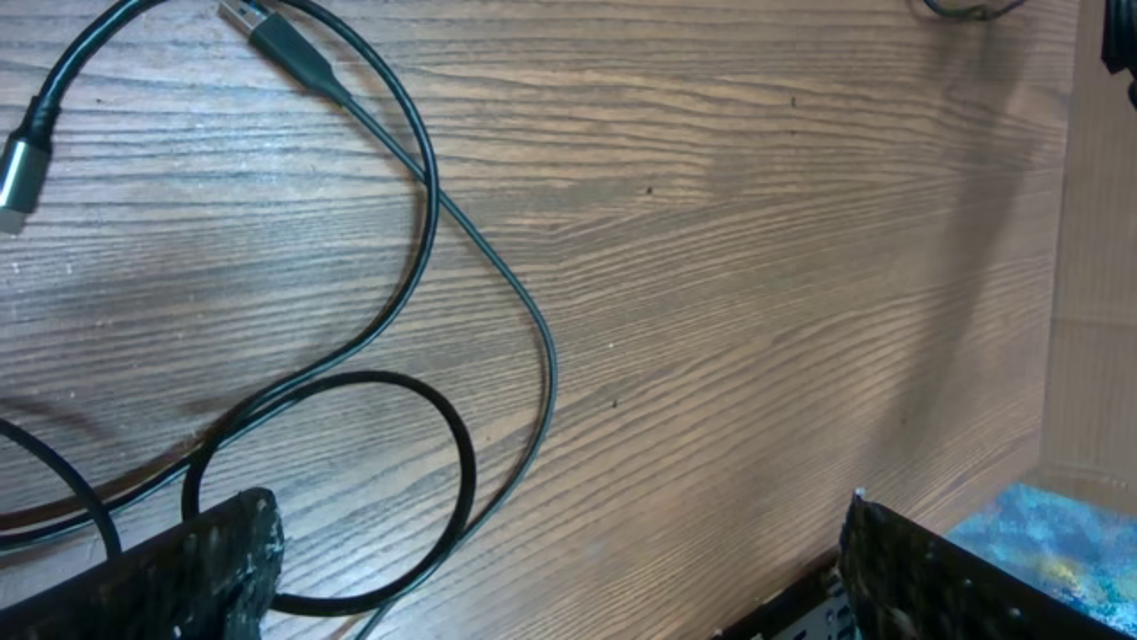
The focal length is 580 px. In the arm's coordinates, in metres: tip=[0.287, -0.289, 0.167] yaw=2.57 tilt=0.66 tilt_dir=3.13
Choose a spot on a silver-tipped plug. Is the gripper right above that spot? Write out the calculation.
Silver-tipped plug: pixel (25, 189)
Where the gripper would land: (337, 358)
Offset right in the picture: about -0.091 m
Offset up in the picture: about 0.063 m
Picture right, in the arm's axes = (cos(yaw), sin(yaw)) = (cos(2.57), sin(2.57)) = (-0.841, 0.541)
Picture up, in the arm's axes = (-sin(yaw), cos(yaw)) = (-0.541, -0.841)
Move = offset right * picture right + offset up * picture up = -0.091 * (-0.841, 0.541) + 0.063 * (-0.541, -0.841) = (0.042, -0.102) m
Goal = tip + move = (0.287, -0.289) + (0.042, -0.102) = (0.329, -0.391) m
Length of the move = sqrt(0.042^2 + (-0.102)^2) = 0.110 m
Lined up (within 0.02 m)? 0.110 >= 0.02, so no
